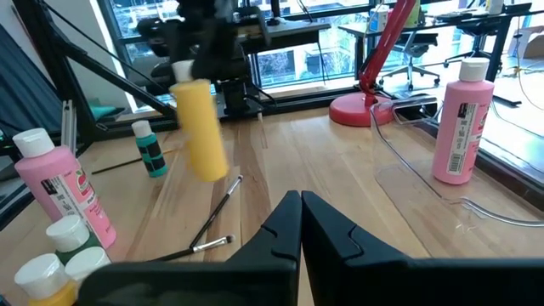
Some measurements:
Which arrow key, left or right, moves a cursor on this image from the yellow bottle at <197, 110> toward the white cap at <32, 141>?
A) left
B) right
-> A) left
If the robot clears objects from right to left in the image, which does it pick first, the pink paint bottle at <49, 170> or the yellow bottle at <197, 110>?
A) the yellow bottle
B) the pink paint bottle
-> A) the yellow bottle
